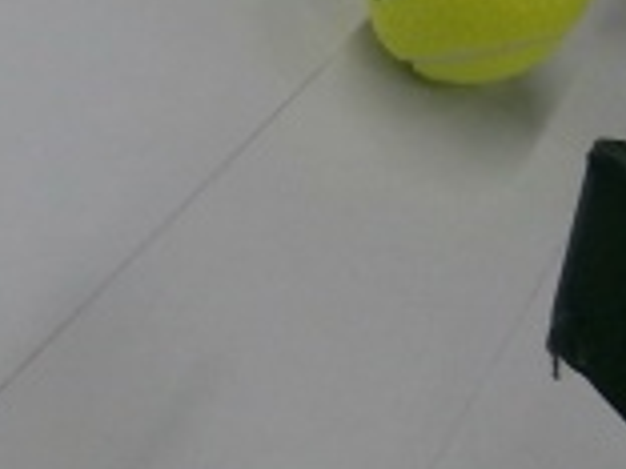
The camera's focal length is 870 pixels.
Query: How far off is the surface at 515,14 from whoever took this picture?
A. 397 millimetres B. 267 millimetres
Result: B.
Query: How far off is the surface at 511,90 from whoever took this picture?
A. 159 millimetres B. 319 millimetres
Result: B.
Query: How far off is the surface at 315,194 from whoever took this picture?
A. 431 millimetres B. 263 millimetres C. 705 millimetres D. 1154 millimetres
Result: B.
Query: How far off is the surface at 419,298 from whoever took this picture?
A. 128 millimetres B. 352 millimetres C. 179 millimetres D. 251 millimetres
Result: D.
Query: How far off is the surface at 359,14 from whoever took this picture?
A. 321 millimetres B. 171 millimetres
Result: A.
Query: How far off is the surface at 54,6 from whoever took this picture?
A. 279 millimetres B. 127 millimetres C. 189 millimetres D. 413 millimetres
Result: A.
